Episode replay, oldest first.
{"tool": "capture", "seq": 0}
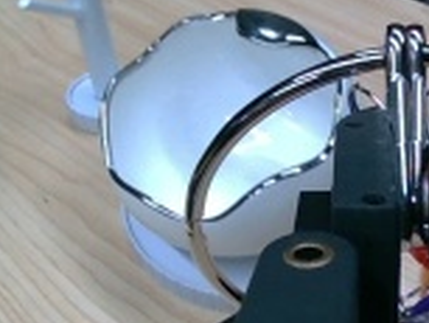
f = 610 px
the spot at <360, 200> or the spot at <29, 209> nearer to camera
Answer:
the spot at <360, 200>
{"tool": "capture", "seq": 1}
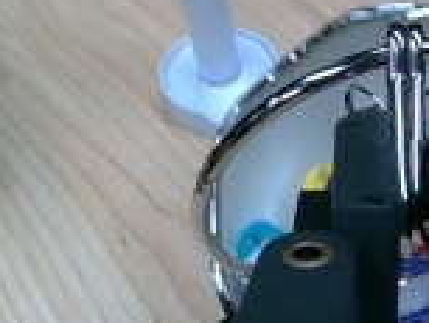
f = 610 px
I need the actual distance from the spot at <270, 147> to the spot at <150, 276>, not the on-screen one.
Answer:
about 9.0 centimeters
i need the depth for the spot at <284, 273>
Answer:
about 7.0 centimeters
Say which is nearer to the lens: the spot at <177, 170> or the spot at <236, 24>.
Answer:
the spot at <177, 170>
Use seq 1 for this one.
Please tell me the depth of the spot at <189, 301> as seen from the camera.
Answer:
about 25.4 centimeters
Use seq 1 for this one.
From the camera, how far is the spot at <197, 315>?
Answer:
about 25.0 centimeters
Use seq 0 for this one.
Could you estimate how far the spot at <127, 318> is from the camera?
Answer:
about 34.0 centimeters
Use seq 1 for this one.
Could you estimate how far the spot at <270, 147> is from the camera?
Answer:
about 20.4 centimeters
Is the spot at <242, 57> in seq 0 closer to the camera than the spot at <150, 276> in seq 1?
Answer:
no
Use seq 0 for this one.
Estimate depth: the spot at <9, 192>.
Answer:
about 42.0 centimeters
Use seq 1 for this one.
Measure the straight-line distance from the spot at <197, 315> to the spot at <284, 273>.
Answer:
about 18.6 centimeters
